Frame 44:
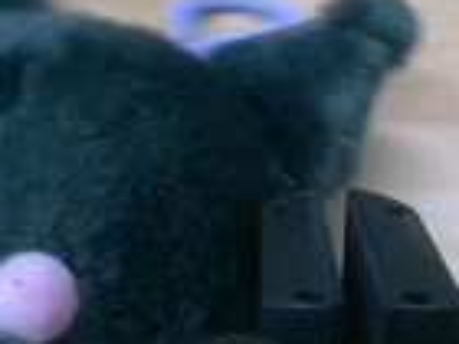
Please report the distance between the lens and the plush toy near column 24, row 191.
9.9 centimetres
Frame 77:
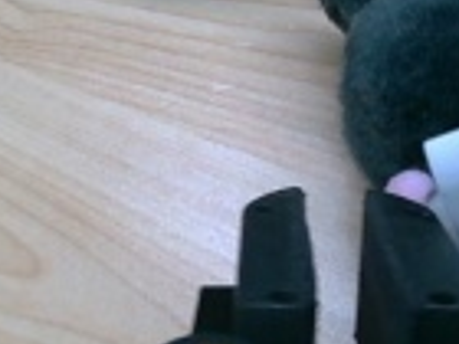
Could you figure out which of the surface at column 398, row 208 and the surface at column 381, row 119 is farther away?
the surface at column 381, row 119
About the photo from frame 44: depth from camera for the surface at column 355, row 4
12.9 centimetres
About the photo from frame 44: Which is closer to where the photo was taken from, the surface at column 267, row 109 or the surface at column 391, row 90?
the surface at column 267, row 109
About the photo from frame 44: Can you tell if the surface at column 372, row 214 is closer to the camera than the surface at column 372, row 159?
yes
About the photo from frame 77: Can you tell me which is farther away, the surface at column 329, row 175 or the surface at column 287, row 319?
the surface at column 329, row 175
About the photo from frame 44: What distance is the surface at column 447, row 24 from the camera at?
16.0 centimetres
